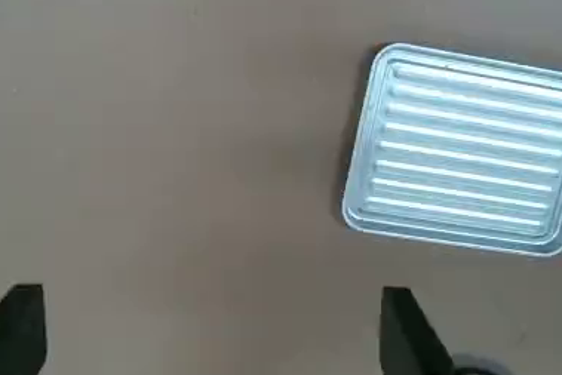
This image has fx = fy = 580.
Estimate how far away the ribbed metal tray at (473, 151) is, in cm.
61.8
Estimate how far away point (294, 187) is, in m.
0.599
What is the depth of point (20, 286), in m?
0.135
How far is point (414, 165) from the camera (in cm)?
60.0
